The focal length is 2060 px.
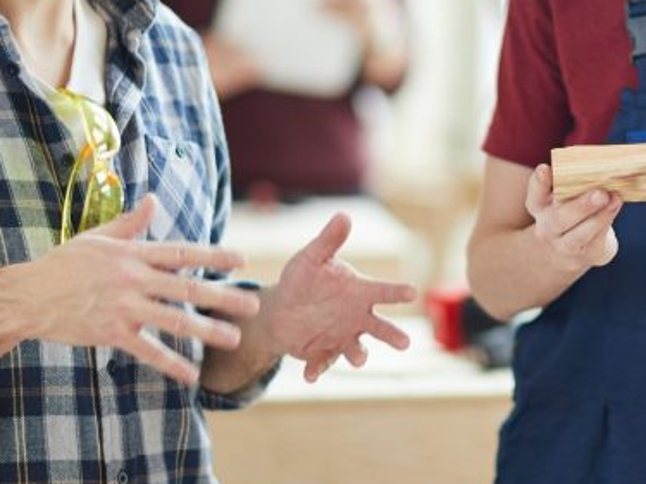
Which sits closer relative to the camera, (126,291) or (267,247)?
(126,291)

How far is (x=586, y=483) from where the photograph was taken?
8.24ft

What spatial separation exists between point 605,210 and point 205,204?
22.8 inches

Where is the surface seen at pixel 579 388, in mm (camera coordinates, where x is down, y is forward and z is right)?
(179, 2517, 314)

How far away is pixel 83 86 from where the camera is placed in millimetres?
2548

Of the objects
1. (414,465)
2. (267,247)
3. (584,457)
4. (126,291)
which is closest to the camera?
(126,291)

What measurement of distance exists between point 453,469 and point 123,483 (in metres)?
1.13

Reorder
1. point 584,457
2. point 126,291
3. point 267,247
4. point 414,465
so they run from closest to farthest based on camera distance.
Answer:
point 126,291, point 584,457, point 414,465, point 267,247

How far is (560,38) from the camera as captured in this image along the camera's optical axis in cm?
253

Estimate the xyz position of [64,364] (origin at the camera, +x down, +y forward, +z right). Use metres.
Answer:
(0.14, 2.42, -0.30)

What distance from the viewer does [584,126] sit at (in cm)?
252

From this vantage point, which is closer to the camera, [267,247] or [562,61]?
[562,61]

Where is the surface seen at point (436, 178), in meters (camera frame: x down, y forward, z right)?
(-0.22, 6.99, 0.39)

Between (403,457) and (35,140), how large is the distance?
1232 mm

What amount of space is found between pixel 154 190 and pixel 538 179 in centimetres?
50

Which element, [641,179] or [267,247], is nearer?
[641,179]

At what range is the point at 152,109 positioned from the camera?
2.59 m

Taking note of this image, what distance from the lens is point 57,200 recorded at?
2440 millimetres

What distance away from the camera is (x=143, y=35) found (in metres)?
2.60

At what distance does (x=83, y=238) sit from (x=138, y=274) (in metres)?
0.08

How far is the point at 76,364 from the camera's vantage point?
7.95 feet

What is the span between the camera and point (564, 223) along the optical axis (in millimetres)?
2302

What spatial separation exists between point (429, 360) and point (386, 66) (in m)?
1.76
